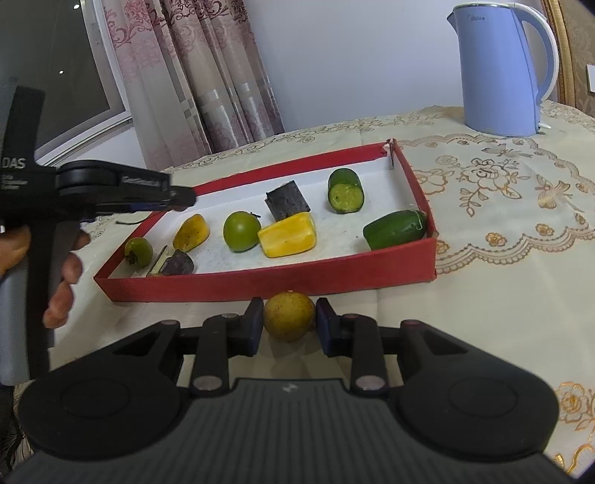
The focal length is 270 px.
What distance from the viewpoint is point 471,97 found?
35.5cm

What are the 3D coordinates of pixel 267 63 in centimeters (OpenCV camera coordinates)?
(-10.3, -85.6, 117.8)

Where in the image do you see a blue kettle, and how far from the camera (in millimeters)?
(498, 71), 281 millimeters

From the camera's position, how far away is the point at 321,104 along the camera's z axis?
3.841 feet

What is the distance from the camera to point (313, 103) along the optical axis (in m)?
1.19

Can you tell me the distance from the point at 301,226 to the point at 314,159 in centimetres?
13.3

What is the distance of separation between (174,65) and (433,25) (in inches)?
37.74

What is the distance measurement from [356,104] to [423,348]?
120.6 centimetres

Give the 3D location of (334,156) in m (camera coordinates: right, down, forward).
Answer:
(0.055, -0.095, 0.316)

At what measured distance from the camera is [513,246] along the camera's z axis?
0.16m

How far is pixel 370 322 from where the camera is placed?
0.299 feet

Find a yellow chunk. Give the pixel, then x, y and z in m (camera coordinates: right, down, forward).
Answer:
(288, 235), at (0.001, -0.001, 0.225)

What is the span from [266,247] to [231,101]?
91.4 centimetres

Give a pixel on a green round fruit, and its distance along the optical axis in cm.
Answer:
(242, 231), 24.4 cm

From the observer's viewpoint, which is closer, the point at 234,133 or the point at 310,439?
the point at 310,439

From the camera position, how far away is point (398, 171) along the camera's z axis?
27.3 centimetres

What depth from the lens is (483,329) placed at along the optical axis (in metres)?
0.12

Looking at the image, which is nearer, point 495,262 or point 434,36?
point 495,262

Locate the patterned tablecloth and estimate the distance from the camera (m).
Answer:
[483,298], 0.138 m

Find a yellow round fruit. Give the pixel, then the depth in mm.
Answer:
(289,315), 131 mm

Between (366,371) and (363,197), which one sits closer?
(366,371)

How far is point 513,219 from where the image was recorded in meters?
0.18
